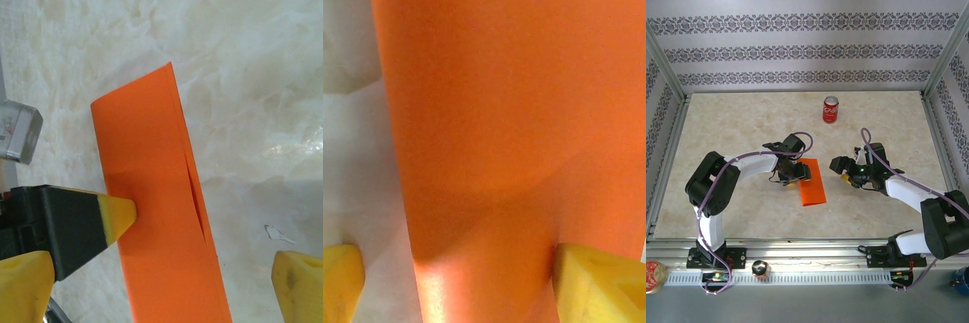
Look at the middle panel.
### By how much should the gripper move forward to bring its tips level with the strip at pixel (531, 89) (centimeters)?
0.9 cm.

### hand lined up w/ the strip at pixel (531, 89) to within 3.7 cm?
No.

